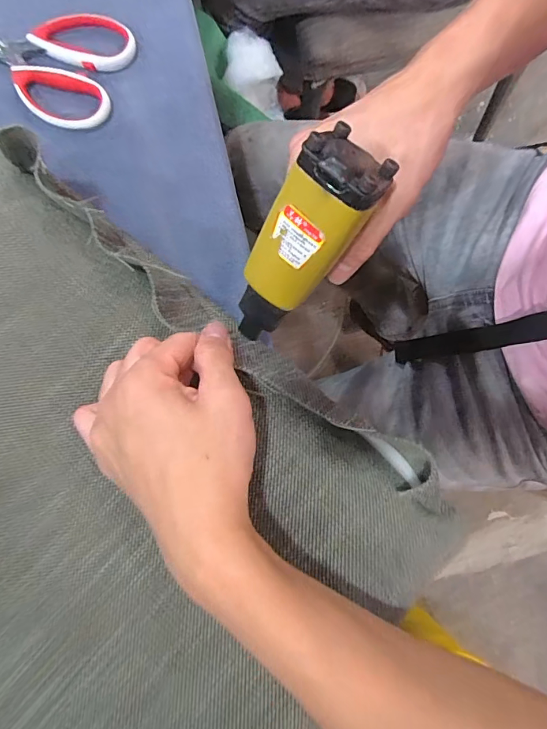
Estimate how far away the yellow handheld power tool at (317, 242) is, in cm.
24.3
